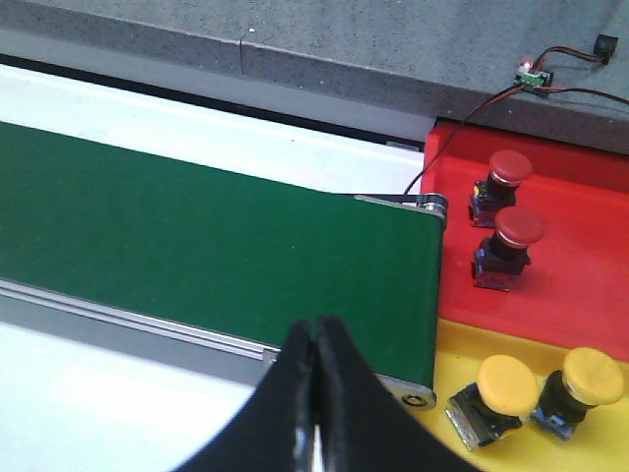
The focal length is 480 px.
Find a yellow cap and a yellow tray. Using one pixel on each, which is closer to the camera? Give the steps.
Yellow cap: pixel (507, 383), depth ~ 29.9 cm
Yellow tray: pixel (600, 442), depth ~ 35.4 cm
Comparison: 29.9 < 35.4
Closer: yellow cap
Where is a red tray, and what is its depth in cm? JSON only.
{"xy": [568, 302], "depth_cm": 43.0}
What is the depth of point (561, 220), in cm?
49.5
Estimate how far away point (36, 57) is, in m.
0.590
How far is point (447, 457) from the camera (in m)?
0.063
